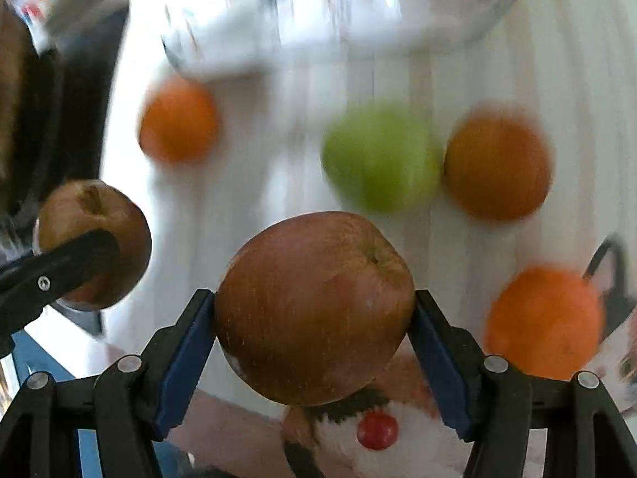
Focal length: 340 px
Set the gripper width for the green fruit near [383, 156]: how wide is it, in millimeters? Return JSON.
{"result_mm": 61}
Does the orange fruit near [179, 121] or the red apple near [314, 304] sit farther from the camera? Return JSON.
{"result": "orange fruit"}
